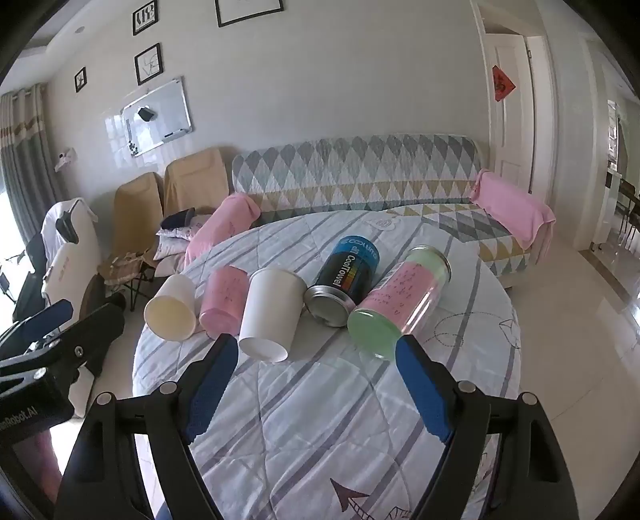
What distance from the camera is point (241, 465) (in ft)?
0.52

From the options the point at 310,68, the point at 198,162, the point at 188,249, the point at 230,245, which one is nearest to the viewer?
the point at 230,245

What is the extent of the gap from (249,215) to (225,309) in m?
1.15

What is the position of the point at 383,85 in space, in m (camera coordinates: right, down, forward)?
(0.417, -1.157, 1.140)

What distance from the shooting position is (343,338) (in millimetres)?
267

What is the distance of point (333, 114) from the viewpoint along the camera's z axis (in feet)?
4.16

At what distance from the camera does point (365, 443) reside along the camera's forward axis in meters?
0.17

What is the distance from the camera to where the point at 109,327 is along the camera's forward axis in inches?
3.59

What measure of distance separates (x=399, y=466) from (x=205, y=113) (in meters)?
1.78

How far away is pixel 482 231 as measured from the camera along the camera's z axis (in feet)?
3.28

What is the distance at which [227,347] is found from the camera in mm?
101

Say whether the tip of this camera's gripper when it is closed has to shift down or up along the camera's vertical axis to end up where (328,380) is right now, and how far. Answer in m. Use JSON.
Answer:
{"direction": "down", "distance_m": 0.067}

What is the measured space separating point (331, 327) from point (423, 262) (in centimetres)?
12.8

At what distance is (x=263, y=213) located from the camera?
138.9 centimetres

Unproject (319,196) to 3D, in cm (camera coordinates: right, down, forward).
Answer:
(2.3, -43.5, 134.1)

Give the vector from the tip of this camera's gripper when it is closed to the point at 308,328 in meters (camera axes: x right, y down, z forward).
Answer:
(-0.009, 0.028, 0.157)

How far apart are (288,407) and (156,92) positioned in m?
1.93

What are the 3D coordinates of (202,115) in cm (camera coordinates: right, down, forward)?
(-72.9, -102.0, 122.8)

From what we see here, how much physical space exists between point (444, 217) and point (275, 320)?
1240mm

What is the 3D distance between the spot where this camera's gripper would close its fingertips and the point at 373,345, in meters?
0.12

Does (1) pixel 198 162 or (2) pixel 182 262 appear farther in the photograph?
(1) pixel 198 162

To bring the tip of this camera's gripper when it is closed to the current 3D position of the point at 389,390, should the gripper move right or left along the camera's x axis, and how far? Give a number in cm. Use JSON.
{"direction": "right", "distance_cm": 6.8}

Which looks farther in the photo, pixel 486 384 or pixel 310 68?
pixel 310 68

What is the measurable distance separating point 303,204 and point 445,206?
845 millimetres

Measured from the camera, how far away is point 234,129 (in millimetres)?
1303

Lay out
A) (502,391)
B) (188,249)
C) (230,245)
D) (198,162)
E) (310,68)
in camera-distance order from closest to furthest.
(502,391) → (230,245) → (188,249) → (310,68) → (198,162)
